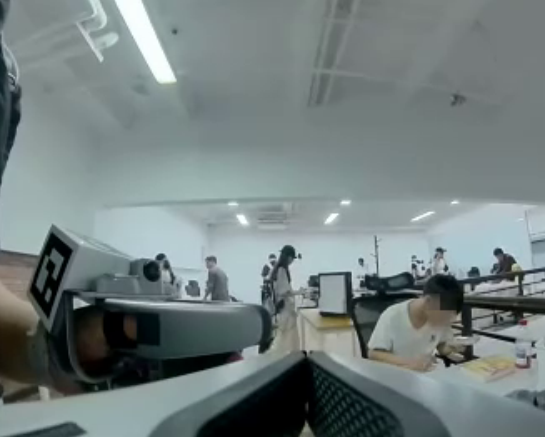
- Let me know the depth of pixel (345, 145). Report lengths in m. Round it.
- 3.07 m
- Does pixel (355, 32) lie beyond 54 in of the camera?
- yep
